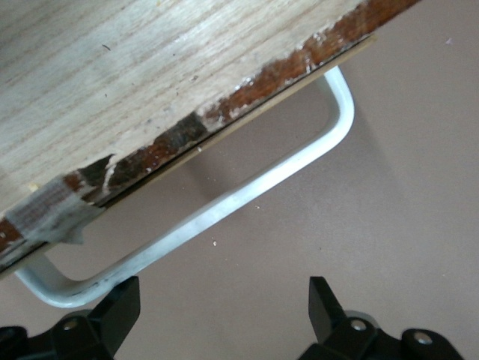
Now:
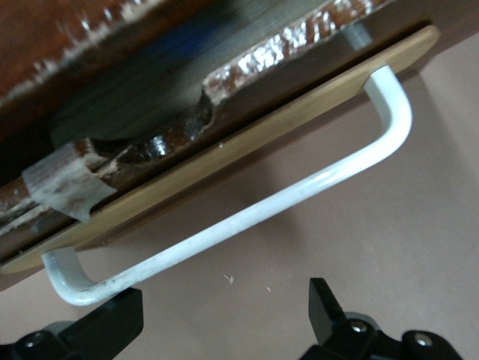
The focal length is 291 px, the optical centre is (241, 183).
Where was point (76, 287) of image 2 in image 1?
moved
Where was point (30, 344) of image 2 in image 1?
on the gripper
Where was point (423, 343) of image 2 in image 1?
on the gripper
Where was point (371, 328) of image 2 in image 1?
on the gripper
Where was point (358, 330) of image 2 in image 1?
on the gripper
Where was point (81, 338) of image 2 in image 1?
on the gripper
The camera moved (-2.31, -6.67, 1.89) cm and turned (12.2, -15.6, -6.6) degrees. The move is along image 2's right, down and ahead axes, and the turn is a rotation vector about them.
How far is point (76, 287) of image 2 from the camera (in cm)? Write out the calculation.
Match in image 1: it moved, so can't triangulate
Estimated depth ≈ 13.6 cm
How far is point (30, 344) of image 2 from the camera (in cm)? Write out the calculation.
Match in image 1: it moves with the camera, so can't triangulate
Estimated depth ≈ 10.3 cm
